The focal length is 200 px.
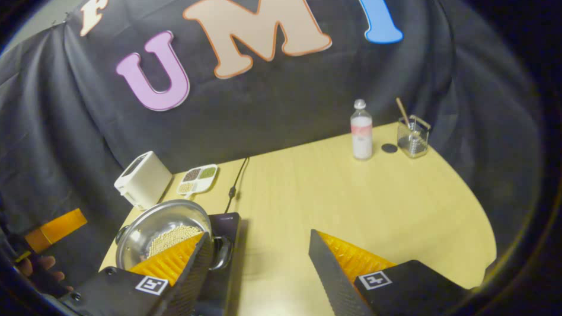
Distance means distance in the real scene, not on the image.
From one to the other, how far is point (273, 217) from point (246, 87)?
1.456 ft

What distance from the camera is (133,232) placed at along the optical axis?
0.310m

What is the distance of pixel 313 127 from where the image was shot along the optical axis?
2.196ft

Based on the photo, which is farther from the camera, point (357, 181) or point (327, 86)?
point (327, 86)

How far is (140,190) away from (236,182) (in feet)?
1.121

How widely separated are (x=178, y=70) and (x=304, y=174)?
0.550 metres

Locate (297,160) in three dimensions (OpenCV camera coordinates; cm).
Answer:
(5.6, 0.9, 64.2)

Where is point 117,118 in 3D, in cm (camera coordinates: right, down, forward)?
(-60.9, -17.2, 50.6)

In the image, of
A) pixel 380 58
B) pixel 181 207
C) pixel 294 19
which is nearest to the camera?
pixel 181 207

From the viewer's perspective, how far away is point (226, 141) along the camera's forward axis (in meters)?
0.678

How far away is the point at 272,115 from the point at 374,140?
37.8 centimetres

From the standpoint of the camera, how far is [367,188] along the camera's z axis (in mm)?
460

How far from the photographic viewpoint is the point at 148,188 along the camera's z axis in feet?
1.796

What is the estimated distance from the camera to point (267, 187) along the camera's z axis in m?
0.562

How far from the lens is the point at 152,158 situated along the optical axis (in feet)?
1.973

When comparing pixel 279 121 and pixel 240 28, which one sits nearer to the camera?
pixel 240 28

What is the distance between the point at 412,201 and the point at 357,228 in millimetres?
165

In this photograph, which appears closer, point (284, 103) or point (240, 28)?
point (240, 28)

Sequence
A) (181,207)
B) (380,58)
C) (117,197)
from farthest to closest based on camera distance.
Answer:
(117,197), (380,58), (181,207)

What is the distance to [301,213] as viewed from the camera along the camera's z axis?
44.8 centimetres

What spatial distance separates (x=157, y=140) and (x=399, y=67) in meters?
0.946

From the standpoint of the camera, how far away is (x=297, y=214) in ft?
1.477

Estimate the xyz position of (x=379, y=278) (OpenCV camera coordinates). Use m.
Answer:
(0.053, 0.068, 0.068)
